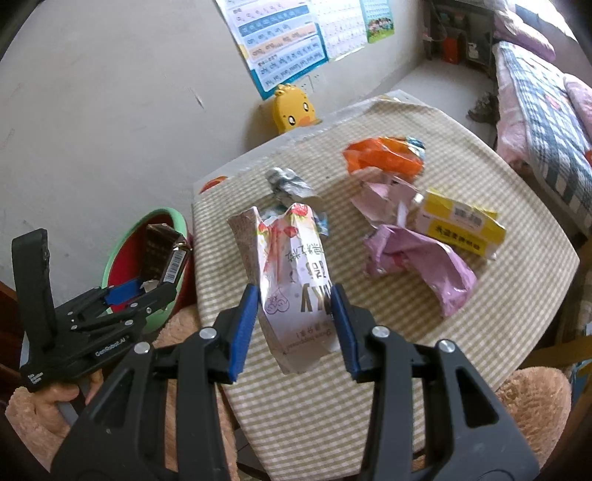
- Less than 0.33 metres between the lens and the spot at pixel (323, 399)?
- yep
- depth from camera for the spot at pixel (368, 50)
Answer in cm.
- 88.0 centimetres
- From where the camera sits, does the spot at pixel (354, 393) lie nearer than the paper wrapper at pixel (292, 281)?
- nope
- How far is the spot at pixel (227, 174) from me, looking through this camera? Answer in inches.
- 16.5 inches
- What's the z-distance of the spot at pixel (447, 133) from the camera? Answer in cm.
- 31.7 centimetres
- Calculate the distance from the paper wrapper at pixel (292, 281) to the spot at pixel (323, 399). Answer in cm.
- 16.9 centimetres
